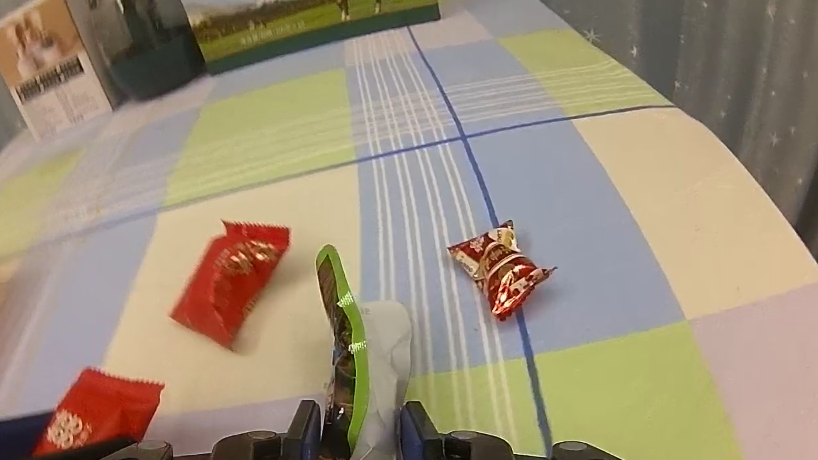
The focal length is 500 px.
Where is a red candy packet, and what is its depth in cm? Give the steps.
Position in the image: (237, 264)
Edges: (198, 332), (260, 225)
Size in pixels = sqrt((260 - 198)^2 + (332 - 225)^2) = 124 px
True size: about 6.3 cm
Depth = focal length * true size / size in pixels = 500 * 6.3 / 124 = 25.4 cm
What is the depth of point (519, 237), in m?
0.245
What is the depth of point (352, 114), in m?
0.370
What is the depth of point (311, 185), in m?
0.318
